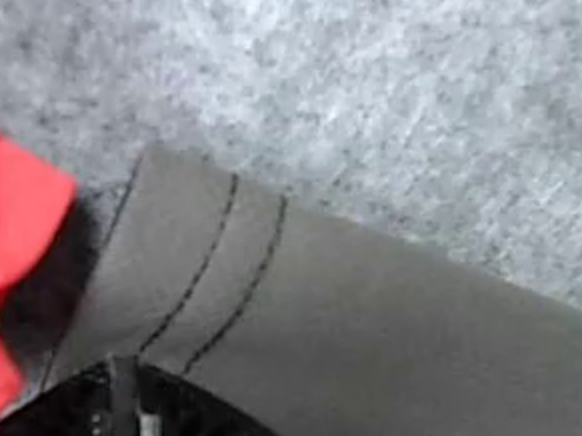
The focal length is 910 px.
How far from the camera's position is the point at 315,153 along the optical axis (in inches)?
4.72

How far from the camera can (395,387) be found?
0.12m

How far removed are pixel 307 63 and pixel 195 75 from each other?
1.4 centimetres

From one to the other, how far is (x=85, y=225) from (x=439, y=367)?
0.05m

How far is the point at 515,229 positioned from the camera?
12.6 centimetres

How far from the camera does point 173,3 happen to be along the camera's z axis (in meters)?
0.11

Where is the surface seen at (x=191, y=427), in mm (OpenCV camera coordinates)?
(-12, 25, 108)

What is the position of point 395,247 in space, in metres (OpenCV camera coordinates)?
(0.013, 0.004, 0.121)

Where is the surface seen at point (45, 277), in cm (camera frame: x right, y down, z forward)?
(-3.3, 0.8, 11.8)

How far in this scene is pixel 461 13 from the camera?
0.12 metres

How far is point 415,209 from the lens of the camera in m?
0.12

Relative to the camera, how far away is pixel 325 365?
0.402 feet

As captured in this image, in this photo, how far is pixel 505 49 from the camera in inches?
4.76

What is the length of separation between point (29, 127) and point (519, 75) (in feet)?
0.21

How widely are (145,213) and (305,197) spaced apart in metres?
0.02

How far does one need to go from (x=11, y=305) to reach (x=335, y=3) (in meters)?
0.06

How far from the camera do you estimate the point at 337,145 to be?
0.394 ft

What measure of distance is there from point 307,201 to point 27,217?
0.138ft
